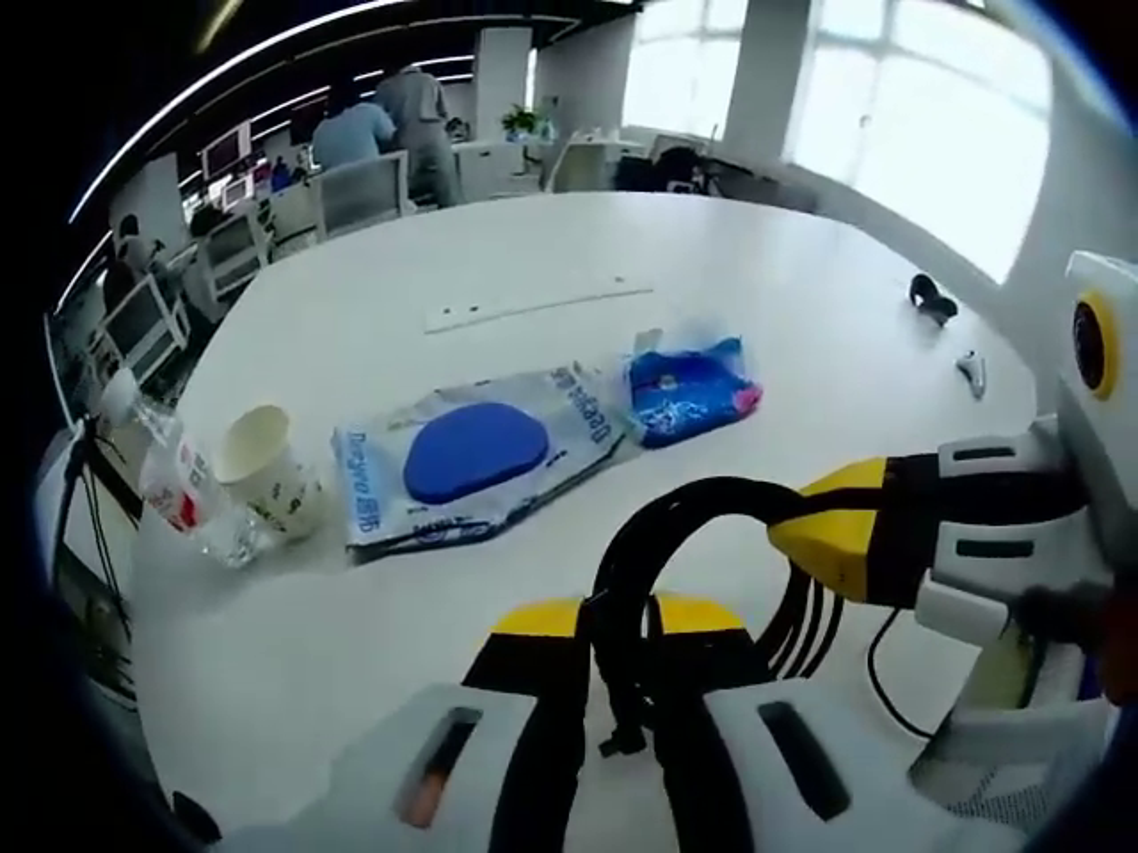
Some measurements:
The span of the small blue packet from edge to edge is 75 mm.
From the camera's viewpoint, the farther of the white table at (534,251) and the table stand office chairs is the table stand office chairs.
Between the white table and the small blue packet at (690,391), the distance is 387 mm.
